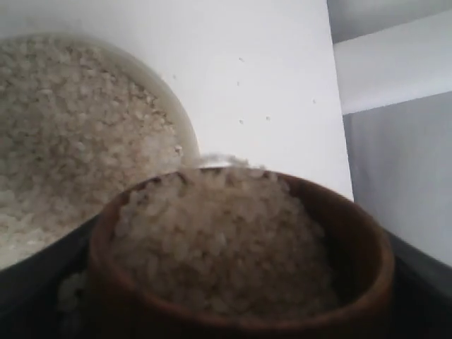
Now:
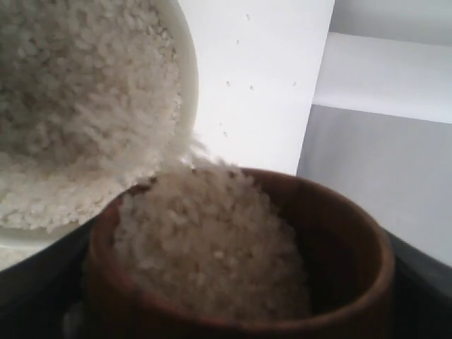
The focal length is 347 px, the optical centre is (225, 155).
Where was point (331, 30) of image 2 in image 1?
[335, 41]
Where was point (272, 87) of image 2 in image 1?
[289, 111]
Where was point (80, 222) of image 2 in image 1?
hidden
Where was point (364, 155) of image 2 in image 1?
[421, 146]
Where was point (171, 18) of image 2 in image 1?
[150, 82]
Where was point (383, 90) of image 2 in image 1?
[406, 75]
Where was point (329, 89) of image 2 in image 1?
[354, 94]
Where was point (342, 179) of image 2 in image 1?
[407, 178]
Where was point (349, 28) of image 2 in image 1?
[353, 32]
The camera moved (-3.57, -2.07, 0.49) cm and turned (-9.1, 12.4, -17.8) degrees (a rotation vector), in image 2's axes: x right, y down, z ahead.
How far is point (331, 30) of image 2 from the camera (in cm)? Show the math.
In image 1: (335, 41)
Lens distortion: small
Corrected for the turn = (335, 41) rotated by (9.1, -12.4, 17.8) degrees = (299, 14)
Disparity in x = 299 - 331 = -32 px
Pixels from centre = 299 - 225 = 74 px
Depth = (focal length · move right - pixels from centre · move ahead) / disparity = (347 · (-3.57) - 74 · 0.49) / (-32) = (-1238.79 - 36.26) / (-32) = -1275.05 / (-32) = 39.8 cm
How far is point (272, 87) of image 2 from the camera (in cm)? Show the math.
In image 1: (289, 111)
Lens distortion: small
Corrected for the turn = (289, 111) rotated by (9.1, -12.4, 17.8) degrees = (234, 66)
Disparity in x = 234 - 272 = -38 px
Pixels from centre = 234 - 225 = 9 px
Depth = (focal length · move right - pixels from centre · move ahead) / disparity = (347 · (-3.57) - 9 · 0.49) / (-38) = (-1238.79 - 4.41) / (-38) = -1243.2 / (-38) = 32.7 cm
